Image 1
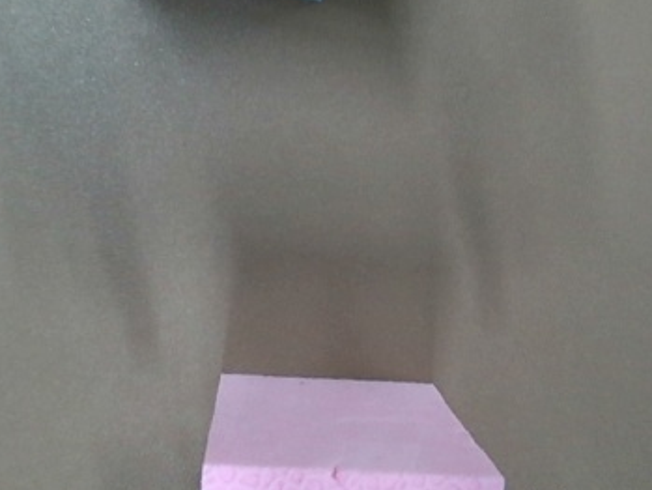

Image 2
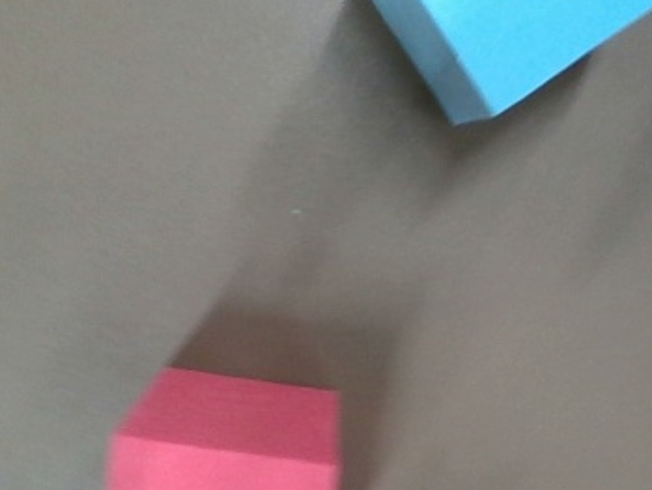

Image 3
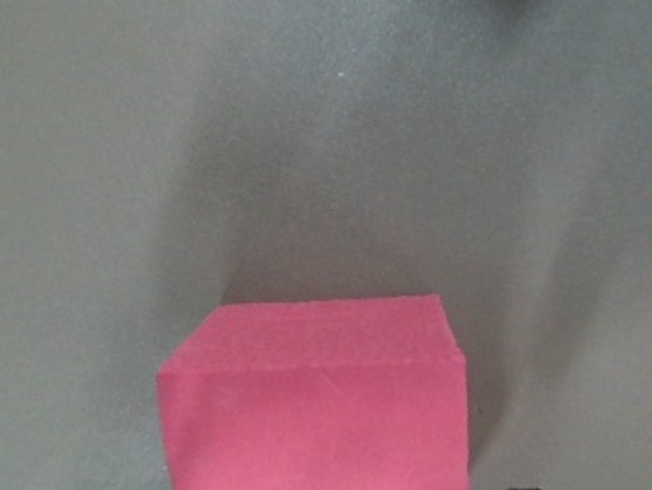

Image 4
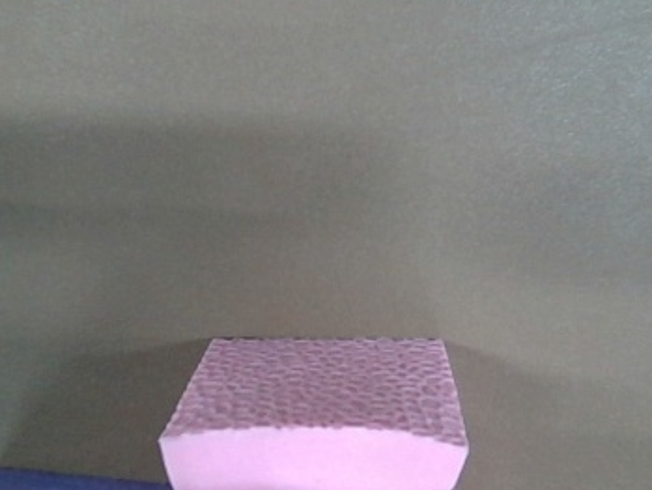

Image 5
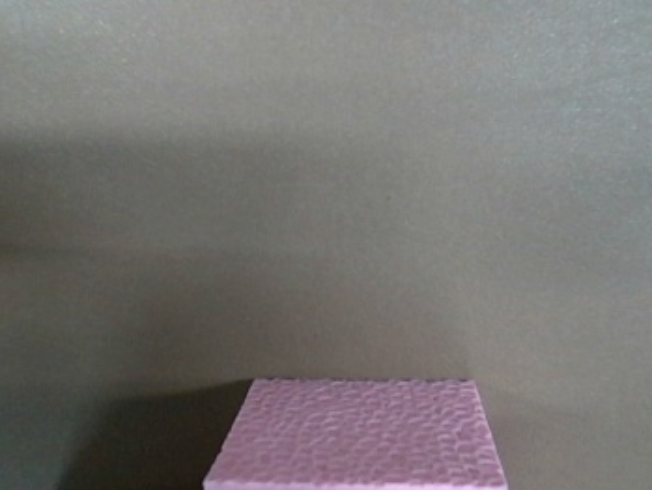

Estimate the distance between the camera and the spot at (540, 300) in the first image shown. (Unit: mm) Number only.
204
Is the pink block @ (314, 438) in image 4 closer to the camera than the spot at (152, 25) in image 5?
yep
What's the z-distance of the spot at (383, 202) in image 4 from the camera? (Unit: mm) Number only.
185
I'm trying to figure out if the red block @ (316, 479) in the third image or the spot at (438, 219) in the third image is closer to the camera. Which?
red block @ (316, 479) in the third image
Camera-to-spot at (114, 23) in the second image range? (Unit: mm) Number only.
236
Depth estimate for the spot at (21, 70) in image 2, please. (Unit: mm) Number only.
239
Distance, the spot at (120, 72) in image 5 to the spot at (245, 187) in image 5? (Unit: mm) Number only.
44
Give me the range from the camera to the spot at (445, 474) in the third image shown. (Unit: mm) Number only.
138
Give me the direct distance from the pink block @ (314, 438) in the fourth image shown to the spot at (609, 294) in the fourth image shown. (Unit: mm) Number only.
95
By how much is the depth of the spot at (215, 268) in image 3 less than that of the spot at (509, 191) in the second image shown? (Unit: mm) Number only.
42
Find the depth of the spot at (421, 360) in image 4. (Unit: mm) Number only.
175
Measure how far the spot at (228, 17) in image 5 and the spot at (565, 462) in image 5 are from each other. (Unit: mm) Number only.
150
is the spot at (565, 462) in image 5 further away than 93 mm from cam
yep
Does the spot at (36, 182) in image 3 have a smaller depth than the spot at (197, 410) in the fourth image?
nope
